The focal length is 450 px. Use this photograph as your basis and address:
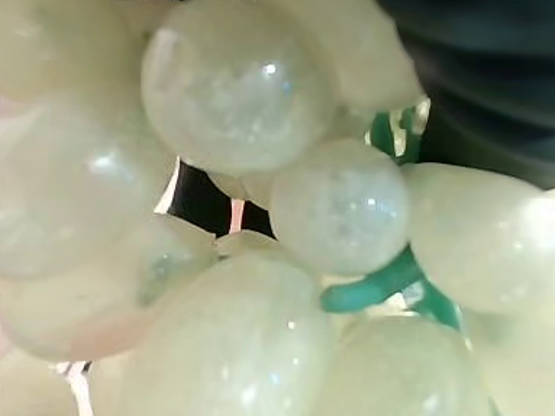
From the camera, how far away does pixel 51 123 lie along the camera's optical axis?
0.206 ft

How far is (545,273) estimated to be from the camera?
67mm

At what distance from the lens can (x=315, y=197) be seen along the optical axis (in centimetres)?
6.8

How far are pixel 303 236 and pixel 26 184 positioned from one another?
41 mm

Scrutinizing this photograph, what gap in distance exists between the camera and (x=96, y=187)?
63 millimetres

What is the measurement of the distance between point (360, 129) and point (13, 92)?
2.16 inches

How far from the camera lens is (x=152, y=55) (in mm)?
64

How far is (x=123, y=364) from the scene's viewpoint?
0.077m

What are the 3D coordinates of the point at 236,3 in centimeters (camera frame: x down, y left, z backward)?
(-2.8, 0.6, -6.2)

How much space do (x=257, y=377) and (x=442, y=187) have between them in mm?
39

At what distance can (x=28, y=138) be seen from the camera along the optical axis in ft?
0.204

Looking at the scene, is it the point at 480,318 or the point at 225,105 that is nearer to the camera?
the point at 225,105

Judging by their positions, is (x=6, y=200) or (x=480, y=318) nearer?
(x=6, y=200)

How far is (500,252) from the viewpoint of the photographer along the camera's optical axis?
6.6cm

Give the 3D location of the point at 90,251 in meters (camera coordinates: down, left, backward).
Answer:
(0.007, 0.029, -0.068)

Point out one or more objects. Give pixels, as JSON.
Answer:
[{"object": "grapes", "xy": [235, 305]}]
